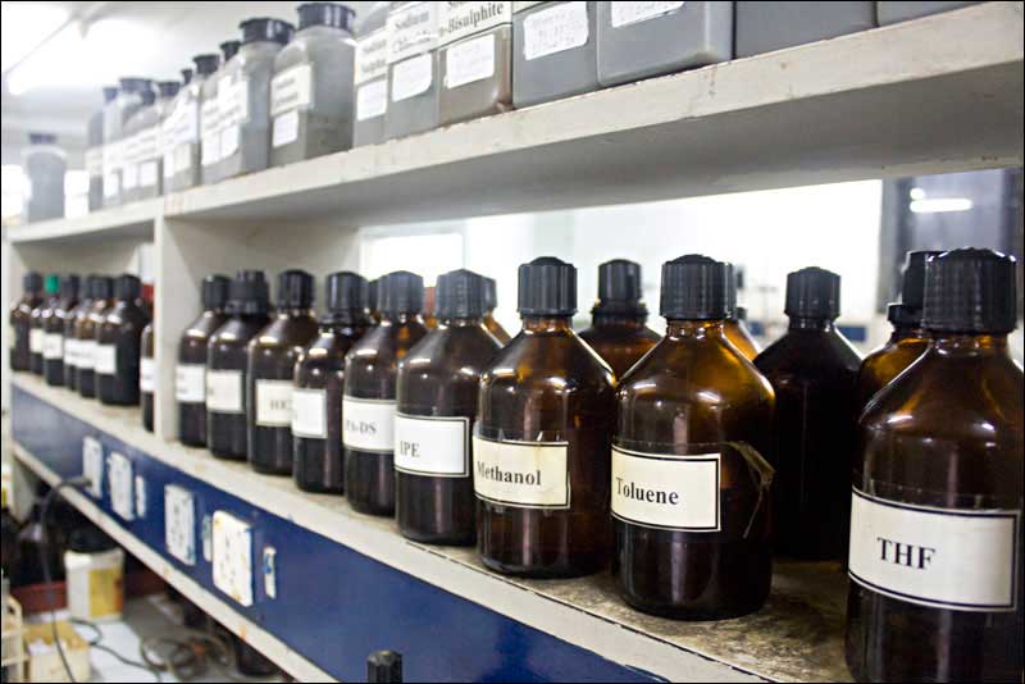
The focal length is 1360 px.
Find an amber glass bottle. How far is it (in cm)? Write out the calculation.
Position in the image: (693, 460)
Edge pixels: (693, 255), (693, 619)
Apparent span = 619 - 255 = 364 px
Physical span ≈ 15.8 cm
Distance = focal length · physical span / apparent span = 1360 · 15.8 / 364 = 59.0 cm
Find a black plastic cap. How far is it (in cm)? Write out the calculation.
Position in the image: (970, 292)
Edge pixels: (925, 293), (1016, 291)
Apparent span = √((1016 - 925)² + (293 - 291)²) = 91 px
Physical span ≈ 3.4 cm
Distance = focal length · physical span / apparent span = 1360 · 3.4 / 91 = 50.8 cm
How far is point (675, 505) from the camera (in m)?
0.585
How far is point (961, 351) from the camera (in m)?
0.522
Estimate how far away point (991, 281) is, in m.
0.513
